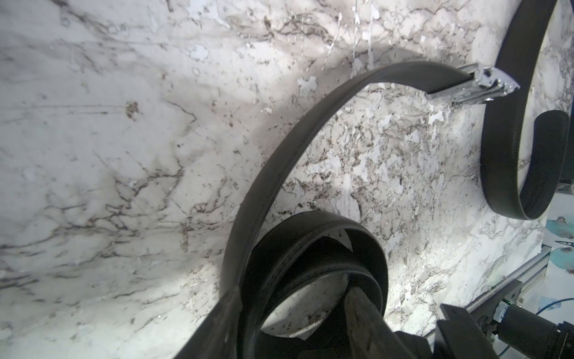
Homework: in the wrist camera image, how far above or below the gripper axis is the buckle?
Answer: 8.0 cm up.
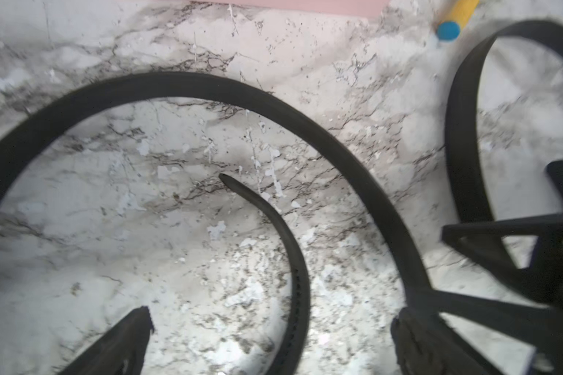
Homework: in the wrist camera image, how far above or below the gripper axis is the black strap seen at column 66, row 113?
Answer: 4.7 cm up.
